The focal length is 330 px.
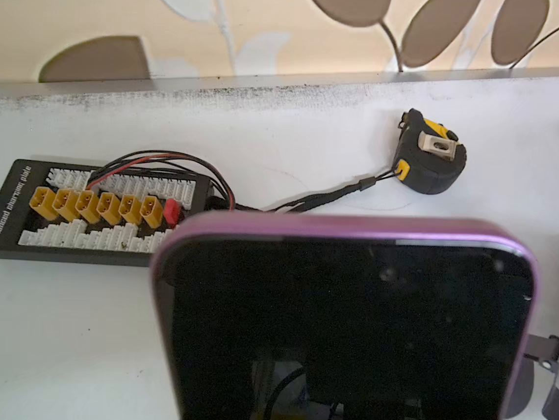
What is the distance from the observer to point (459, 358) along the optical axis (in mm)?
59

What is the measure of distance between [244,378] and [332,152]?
26.6cm

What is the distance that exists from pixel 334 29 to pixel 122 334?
31.8cm

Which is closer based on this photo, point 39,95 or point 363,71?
point 39,95

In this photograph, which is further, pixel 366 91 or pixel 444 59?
pixel 444 59

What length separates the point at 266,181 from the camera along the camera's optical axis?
29.9cm

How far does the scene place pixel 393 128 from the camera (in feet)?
1.077

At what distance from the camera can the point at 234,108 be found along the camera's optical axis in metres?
0.337

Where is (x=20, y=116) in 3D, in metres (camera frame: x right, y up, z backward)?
(-0.212, 0.071, -0.329)

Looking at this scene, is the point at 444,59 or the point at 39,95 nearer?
the point at 39,95

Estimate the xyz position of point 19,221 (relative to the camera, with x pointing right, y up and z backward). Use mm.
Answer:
(-173, -9, -261)

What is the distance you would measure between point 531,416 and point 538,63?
1.372 feet

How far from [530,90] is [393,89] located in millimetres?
178

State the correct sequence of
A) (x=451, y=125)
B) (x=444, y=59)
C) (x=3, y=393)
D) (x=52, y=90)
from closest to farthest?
(x=3, y=393), (x=451, y=125), (x=52, y=90), (x=444, y=59)

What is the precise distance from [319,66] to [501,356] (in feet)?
1.210

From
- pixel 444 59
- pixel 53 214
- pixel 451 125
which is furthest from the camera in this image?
pixel 444 59

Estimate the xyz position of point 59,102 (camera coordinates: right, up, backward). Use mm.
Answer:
(-187, 85, -336)

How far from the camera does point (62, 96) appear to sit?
0.340 meters

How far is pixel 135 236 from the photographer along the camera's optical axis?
25.7cm

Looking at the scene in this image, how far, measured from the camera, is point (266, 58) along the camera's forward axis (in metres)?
0.368

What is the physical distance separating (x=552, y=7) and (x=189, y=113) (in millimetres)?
416

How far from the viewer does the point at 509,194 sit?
29.2 cm

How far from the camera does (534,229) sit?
273mm
